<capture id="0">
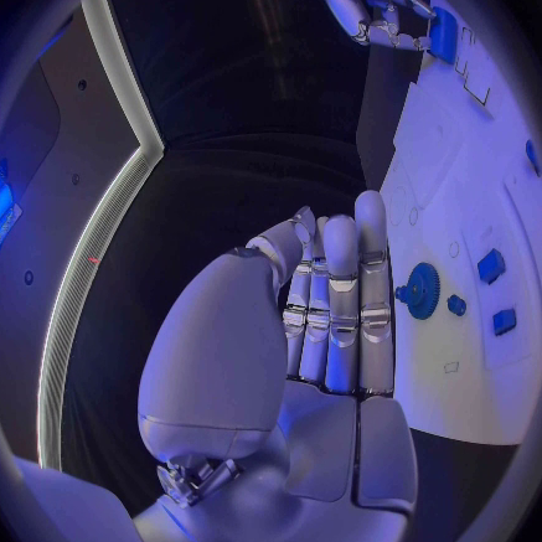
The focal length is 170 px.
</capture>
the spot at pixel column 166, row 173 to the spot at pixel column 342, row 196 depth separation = 44 centimeters
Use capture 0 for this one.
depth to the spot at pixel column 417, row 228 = 20 centimeters
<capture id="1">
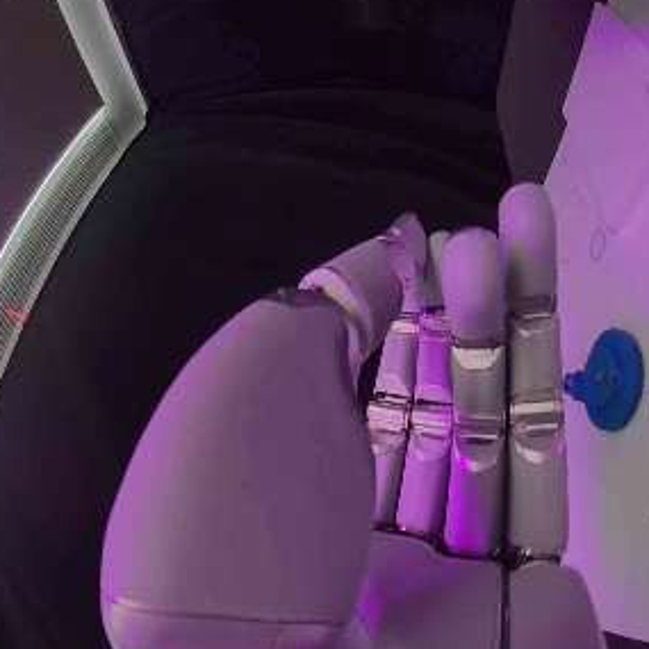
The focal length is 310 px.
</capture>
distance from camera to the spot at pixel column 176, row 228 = 95 centimeters
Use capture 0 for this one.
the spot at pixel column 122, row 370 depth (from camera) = 66 centimeters
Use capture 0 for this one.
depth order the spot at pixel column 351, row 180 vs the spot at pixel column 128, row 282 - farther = the spot at pixel column 128, row 282
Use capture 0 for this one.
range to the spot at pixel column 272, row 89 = 72 centimeters
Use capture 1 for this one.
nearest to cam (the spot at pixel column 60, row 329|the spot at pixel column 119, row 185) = the spot at pixel column 60, row 329
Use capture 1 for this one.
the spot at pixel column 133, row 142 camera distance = 133 centimeters
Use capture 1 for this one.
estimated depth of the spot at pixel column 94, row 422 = 77 centimeters
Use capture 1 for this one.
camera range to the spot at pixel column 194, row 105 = 122 centimeters
